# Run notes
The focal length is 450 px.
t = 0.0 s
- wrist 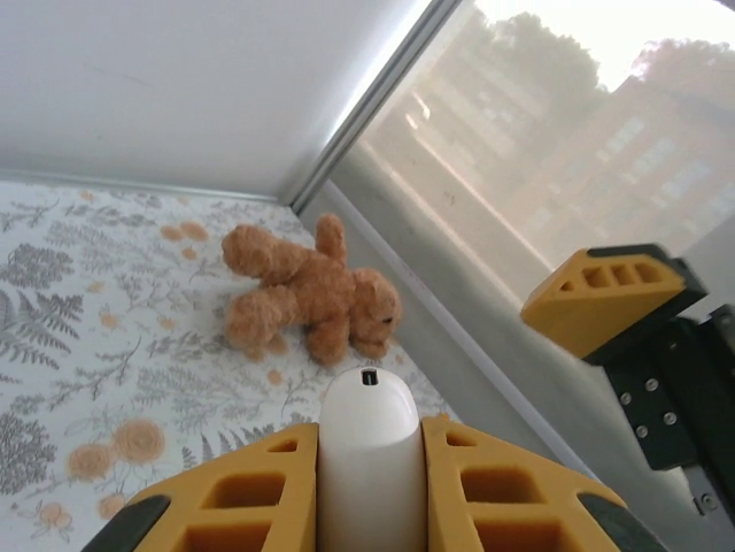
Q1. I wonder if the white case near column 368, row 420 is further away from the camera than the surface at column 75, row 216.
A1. no

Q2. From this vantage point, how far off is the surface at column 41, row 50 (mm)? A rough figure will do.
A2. around 475 mm

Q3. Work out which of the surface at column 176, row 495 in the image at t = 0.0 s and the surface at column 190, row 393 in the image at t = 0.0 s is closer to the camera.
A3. the surface at column 176, row 495 in the image at t = 0.0 s

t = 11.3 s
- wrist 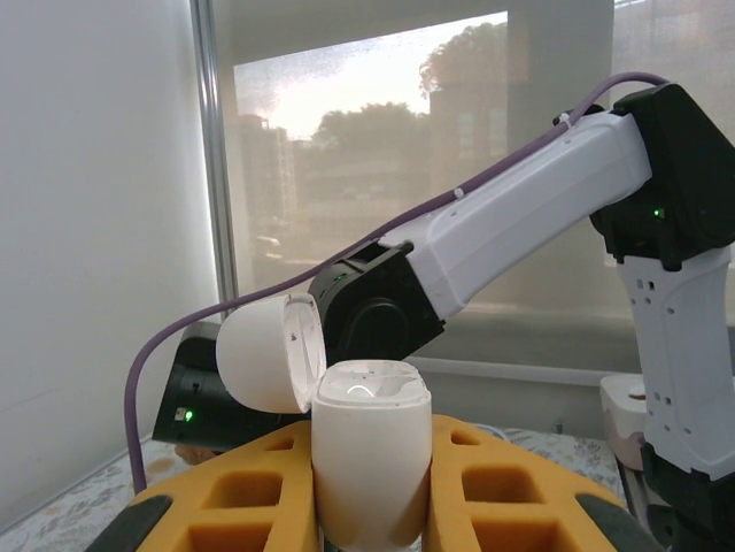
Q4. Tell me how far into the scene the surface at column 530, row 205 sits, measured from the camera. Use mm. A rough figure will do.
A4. around 281 mm

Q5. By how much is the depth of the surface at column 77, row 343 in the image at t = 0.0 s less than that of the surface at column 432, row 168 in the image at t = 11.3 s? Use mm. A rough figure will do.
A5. 412 mm

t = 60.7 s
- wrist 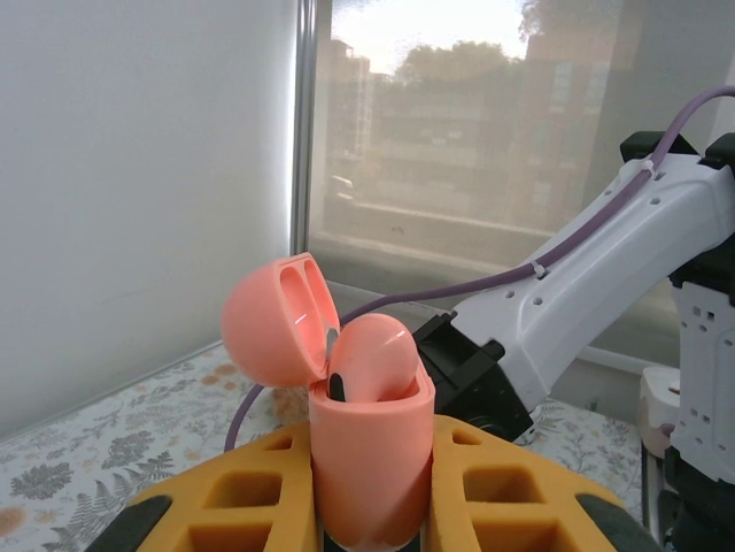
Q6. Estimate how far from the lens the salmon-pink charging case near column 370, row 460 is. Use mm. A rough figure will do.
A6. around 69 mm

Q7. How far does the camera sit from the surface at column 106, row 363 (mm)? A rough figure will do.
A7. around 735 mm

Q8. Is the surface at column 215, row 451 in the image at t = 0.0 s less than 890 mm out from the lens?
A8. yes

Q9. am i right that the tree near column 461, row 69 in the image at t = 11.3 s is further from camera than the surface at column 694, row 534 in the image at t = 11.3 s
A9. yes

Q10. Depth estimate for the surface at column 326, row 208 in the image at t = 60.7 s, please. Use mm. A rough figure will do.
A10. around 1040 mm

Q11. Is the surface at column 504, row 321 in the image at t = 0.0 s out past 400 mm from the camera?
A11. yes

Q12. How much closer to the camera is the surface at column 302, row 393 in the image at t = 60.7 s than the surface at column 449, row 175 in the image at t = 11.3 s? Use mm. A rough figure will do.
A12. 190 mm

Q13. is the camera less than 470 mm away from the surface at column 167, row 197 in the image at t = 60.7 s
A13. no

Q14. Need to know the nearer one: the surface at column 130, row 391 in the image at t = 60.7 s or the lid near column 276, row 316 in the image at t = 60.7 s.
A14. the lid near column 276, row 316 in the image at t = 60.7 s

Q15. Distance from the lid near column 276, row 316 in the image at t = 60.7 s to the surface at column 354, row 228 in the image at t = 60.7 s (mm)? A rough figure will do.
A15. around 959 mm

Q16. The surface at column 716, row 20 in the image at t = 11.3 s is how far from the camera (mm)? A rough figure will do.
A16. around 645 mm

